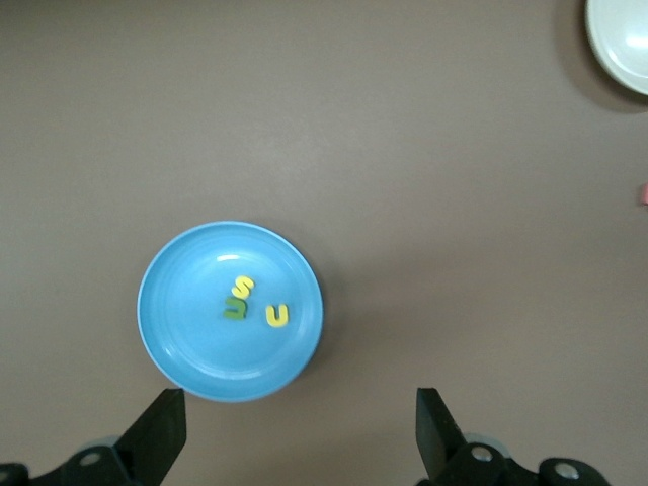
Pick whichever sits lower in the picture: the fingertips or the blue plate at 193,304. the fingertips
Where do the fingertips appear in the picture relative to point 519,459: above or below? above
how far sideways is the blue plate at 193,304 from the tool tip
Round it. left: 14cm
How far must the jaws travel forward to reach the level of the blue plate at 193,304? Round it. 27cm
